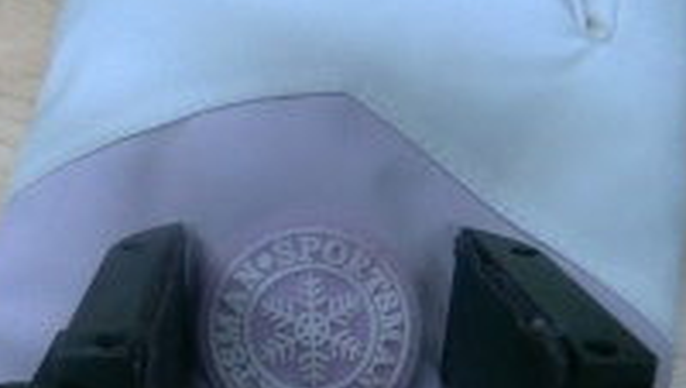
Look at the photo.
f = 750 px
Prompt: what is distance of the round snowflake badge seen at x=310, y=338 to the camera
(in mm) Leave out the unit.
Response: 97

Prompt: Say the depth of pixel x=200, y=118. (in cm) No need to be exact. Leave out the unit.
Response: 11

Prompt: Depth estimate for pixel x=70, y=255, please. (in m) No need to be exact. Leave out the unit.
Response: 0.10

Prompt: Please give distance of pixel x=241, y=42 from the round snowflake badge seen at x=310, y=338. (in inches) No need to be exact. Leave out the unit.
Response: 2

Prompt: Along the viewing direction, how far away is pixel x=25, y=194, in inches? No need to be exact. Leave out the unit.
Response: 4

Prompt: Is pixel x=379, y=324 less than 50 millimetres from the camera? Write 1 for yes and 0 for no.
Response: 0

